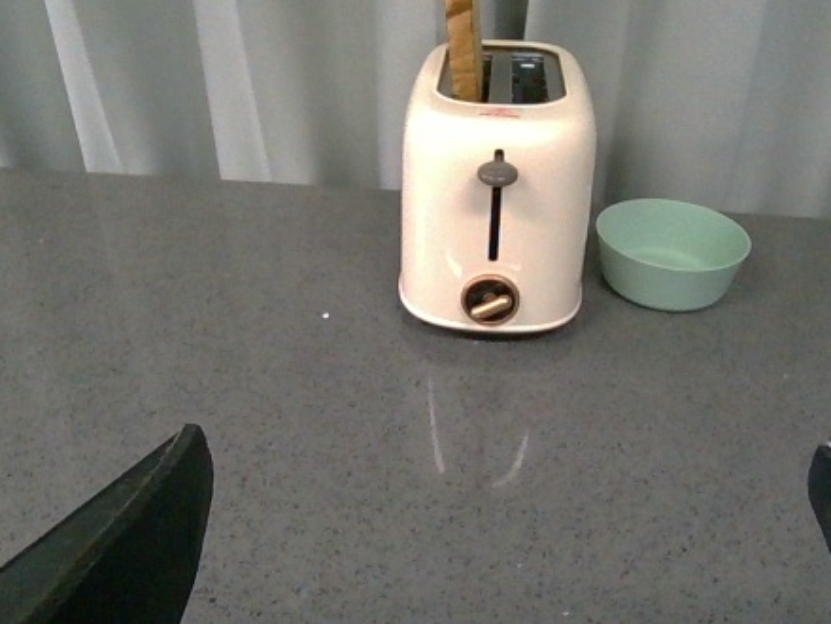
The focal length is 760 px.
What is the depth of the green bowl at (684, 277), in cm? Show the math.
Actual size ≈ 11.2 cm
Edge pixels: (601, 255), (746, 255)
Size in the image = 746 − 601 = 145 px
Depth = focal length × actual size ÷ size in the image = 760 × 11.2 ÷ 145 = 58.7 cm
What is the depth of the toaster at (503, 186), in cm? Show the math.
Actual size ≈ 12.1 cm
Edge pixels: (404, 183), (590, 189)
Size in the image = √((590 − 404)² + (189 − 183)²) = 186 px
Depth = focal length × actual size ÷ size in the image = 760 × 12.1 ÷ 186 = 49.4 cm
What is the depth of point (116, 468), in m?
0.434
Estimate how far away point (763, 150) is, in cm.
71.7
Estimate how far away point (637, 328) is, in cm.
56.6
